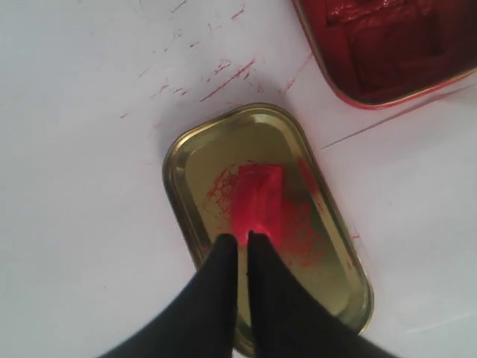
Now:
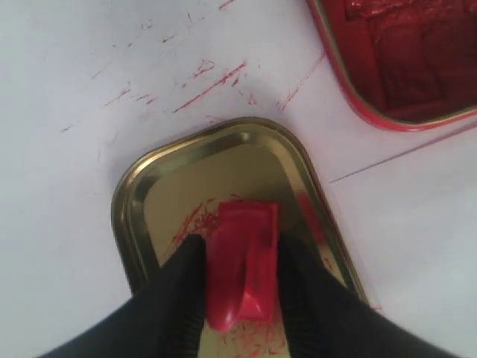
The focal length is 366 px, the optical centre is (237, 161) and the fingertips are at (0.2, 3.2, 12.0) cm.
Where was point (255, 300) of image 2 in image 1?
[265, 229]
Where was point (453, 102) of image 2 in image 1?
[408, 86]
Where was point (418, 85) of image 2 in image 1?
[382, 74]
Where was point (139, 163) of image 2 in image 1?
[179, 140]
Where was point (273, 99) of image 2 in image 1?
[276, 88]
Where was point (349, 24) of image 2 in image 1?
[330, 29]
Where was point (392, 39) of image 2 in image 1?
[363, 39]
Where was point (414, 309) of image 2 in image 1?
[383, 236]
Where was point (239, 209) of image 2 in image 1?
[253, 170]
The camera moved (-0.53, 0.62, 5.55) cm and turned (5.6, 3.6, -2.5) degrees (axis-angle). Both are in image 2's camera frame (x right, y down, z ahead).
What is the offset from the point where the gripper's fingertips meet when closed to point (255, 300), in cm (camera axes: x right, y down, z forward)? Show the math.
Match in image 1: (265, 229)
Lens distortion: small
Without the rotation = (265, 229) rotated by (-5.6, -3.6, 2.5) degrees = (238, 267)
Shift in y = 267 - 300 = -33 px
Pixels from centre = 267 - 161 = 106 px
Depth = (focal length * move down - pixels from centre * move ahead) / shift = (366 * 0.62 - 106 * 5.55) / (-33) = (226.92 - 588.3) / (-33) = -361.38 / (-33) = 11.0 cm
Right of the camera = (x - centre x) * depth / focal length = (255 - 237) * 11.0 / 366 = 0.5 cm
Down from the camera = (y - centre y) * depth / focal length = (300 - 161) * 11.0 / 366 = 4.2 cm
Offset = (right, down, depth) - fingertips = (0.5, 4.2, 11.0) - (0.2, 3.2, 12.0) = (0.3, 1.0, -1.0) cm
Would closing now pinch that exact spot? yes
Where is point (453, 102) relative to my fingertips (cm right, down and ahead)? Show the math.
Match in image 1: (408, 86)
Lens distortion: small
Without the rotation = (408, 86) rotated by (-5.6, -3.6, 2.5) degrees = (381, 131)
Shift in x = 381 - 453 = -72 px
Pixels from centre = 381 - 237 = 144 px
Depth = (focal length * move right - pixels from centre * move ahead) / shift = (366 * (-0.53) - 144 * 5.55) / (-72) = (-193.98 - 799.2) / (-72) = -993.18 / (-72) = 13.8 cm
Right of the camera = (x - centre x) * depth / focal length = (453 - 237) * 13.8 / 366 = 8.1 cm
Down from the camera = (y - centre y) * depth / focal length = (102 - 161) * 13.8 / 366 = -2.2 cm
Offset = (right, down, depth) - fingertips = (8.1, -2.2, 13.8) - (0.2, 3.2, 12.0) = (7.9, -5.4, 1.8) cm
Would closing now pinch that exact spot? no
